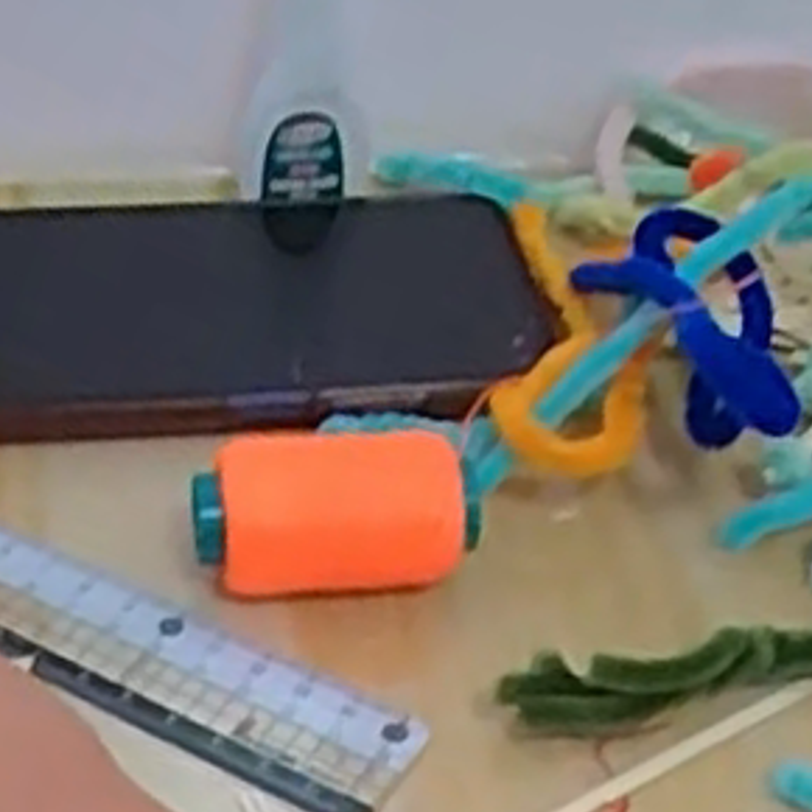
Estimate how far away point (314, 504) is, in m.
0.33
